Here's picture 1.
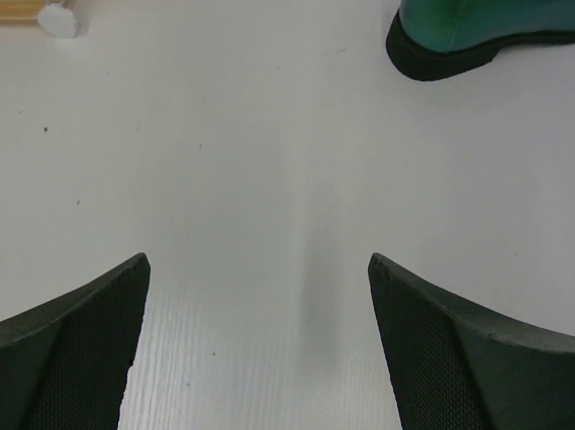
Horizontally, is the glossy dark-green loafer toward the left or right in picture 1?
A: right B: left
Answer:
A
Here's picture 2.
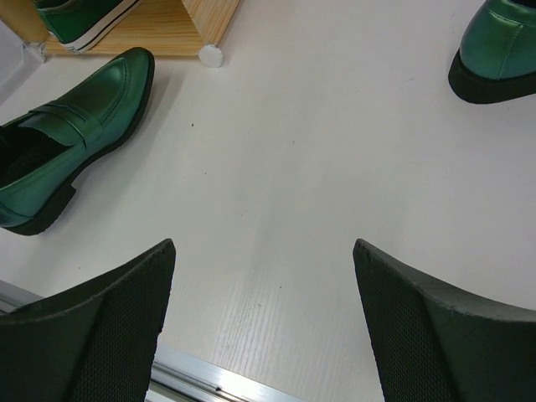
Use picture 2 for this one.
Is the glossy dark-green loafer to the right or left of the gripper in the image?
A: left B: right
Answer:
A
